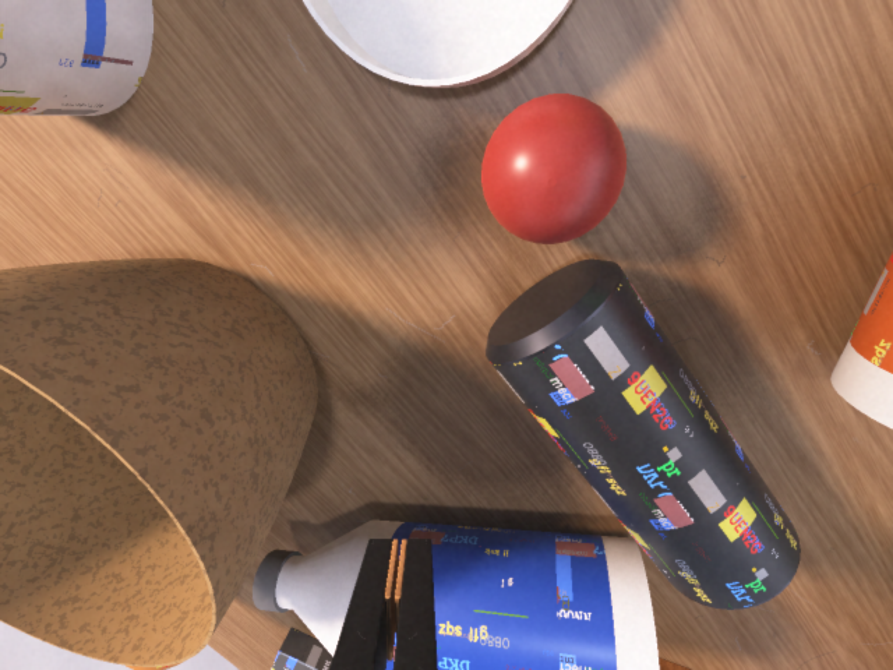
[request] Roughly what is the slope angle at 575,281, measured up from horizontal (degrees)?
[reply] 90°.
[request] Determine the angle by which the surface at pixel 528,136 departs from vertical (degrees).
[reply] 52°.
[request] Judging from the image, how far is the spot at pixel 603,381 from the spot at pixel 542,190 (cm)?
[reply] 5.7 cm.
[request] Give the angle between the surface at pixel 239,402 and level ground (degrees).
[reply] 82°.
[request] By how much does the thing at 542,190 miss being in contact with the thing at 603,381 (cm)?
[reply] 1.1 cm.
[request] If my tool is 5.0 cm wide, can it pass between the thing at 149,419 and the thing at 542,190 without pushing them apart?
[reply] Yes.
